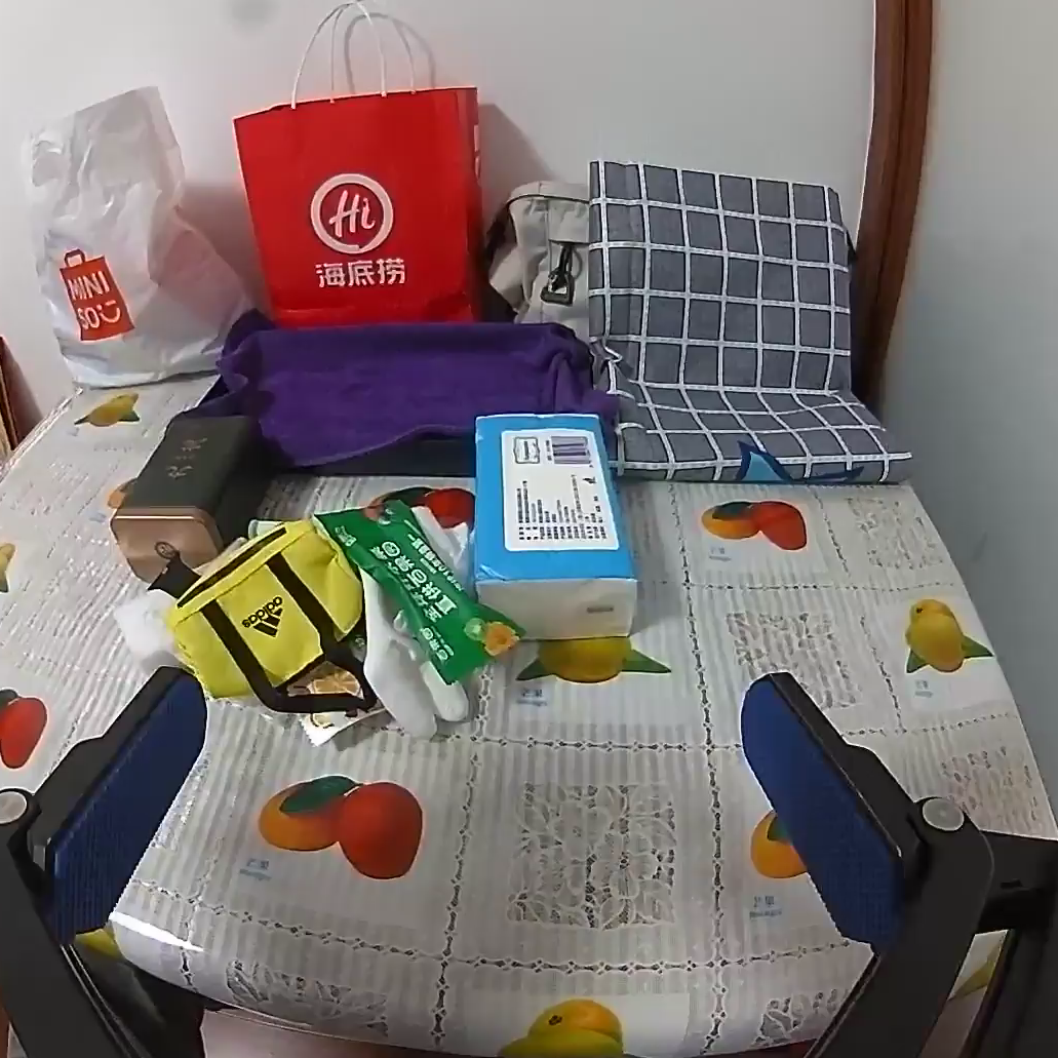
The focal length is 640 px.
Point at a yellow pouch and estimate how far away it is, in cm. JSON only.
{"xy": [276, 608], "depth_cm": 33.4}
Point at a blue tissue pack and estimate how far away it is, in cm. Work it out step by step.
Position in the image: (550, 538)
Endpoints: (475, 526), (622, 526)
Size in pixels = 622 - 475 = 147 px
Real size ≈ 8.5 cm
Distance from the camera = focal length × real size / size in pixels = 640 × 8.5 / 147 = 37.0 cm
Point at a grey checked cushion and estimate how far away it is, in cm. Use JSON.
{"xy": [715, 278], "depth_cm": 53.2}
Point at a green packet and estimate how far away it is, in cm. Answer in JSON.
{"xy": [459, 635], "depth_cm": 31.0}
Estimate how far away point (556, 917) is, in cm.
23.8
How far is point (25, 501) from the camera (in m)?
0.495
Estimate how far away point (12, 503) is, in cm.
49.4
